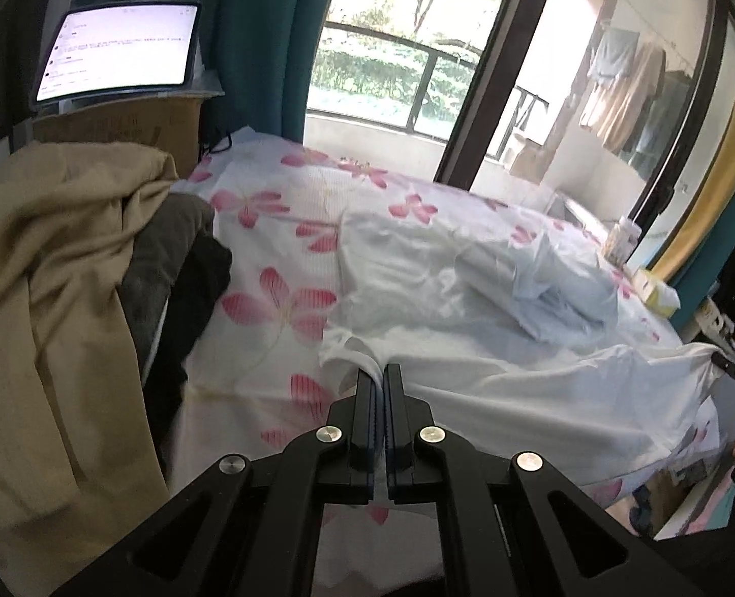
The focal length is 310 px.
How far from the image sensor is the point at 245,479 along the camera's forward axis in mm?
61

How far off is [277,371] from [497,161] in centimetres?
234.6

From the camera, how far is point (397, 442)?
77 mm

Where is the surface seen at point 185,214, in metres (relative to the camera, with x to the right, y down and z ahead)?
(-0.144, -0.065, 0.214)

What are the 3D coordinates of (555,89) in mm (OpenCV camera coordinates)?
(1336, -1493, 1576)

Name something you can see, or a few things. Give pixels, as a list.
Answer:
- white garment (483,365)
- lit screen (120,47)
- tan coat (61,288)

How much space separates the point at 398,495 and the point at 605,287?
1.410 ft

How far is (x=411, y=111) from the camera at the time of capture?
68.56 inches

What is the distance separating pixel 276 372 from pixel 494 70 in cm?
66.1

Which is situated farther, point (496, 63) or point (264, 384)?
point (496, 63)

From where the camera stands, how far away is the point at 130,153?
0.171 metres

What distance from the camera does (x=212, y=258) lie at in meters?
0.228

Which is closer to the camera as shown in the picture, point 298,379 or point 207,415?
point 207,415

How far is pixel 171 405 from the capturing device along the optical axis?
0.154 metres

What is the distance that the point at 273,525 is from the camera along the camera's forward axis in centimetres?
4.7

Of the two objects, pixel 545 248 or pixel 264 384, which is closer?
pixel 264 384

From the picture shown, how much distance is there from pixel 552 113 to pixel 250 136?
2.207 m

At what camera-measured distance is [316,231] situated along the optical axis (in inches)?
14.11
